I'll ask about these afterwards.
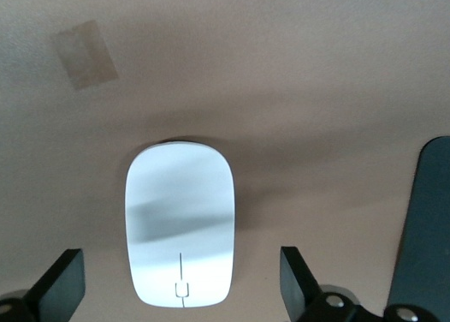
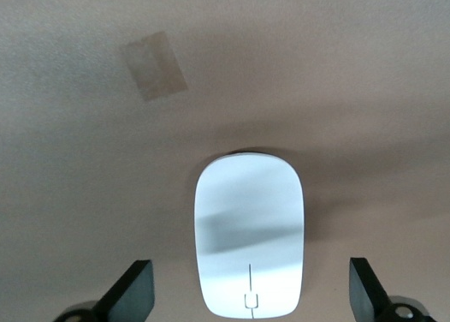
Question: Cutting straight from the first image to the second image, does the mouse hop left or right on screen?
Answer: Right.

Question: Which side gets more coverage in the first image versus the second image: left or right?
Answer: Right.

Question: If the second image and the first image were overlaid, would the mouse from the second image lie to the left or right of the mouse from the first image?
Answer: Right.

